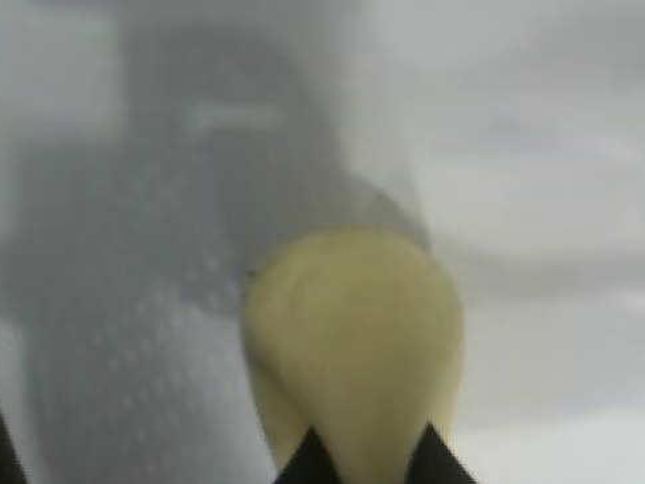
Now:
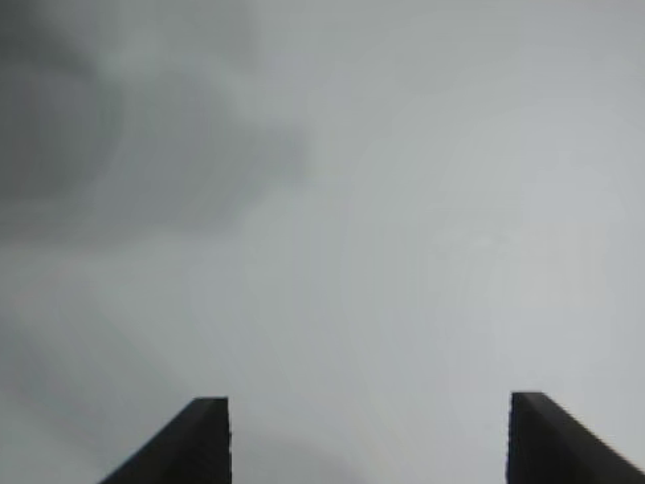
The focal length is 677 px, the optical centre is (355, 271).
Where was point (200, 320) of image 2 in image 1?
out of view
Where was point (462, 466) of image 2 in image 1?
out of view
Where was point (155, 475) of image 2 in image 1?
on the gripper
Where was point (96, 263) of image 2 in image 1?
out of view
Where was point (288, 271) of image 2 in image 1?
out of view
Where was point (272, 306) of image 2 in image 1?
out of view
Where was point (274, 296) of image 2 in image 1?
out of view
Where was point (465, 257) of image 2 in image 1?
out of view
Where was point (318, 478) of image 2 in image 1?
out of view
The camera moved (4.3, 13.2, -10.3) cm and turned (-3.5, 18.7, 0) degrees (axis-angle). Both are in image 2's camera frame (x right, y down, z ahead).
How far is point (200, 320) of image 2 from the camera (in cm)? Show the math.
In image 1: out of view, so can't triangulate
Depth ≈ 31.8 cm
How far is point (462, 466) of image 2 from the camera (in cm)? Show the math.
In image 1: out of view, so can't triangulate
Depth ≈ 35.3 cm
